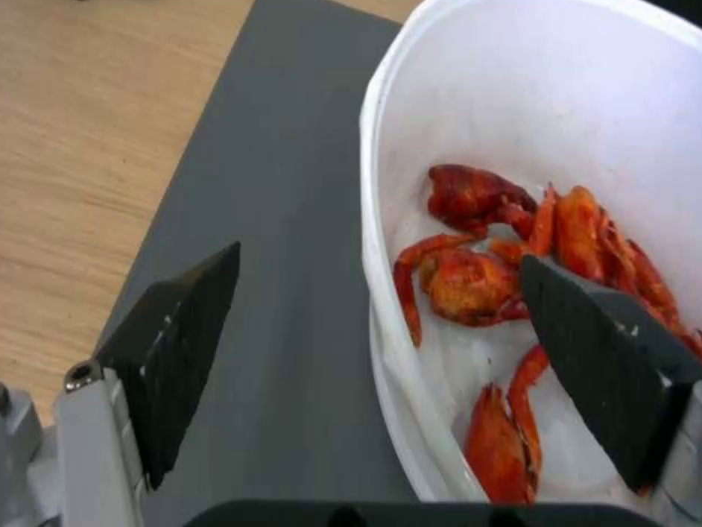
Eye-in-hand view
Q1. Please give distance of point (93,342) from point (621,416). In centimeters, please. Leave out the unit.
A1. 20.7

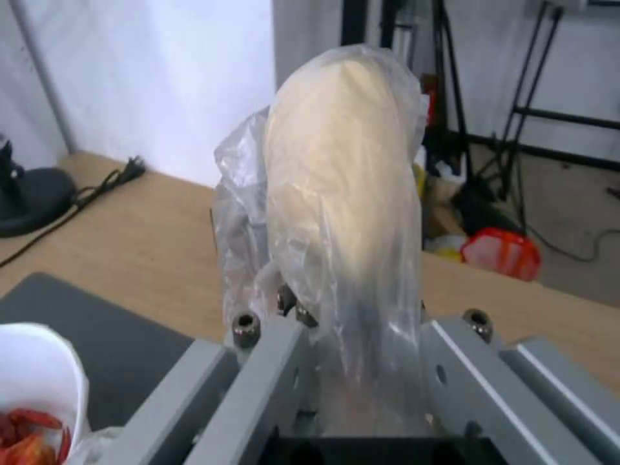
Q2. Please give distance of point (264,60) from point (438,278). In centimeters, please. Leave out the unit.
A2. 38.7

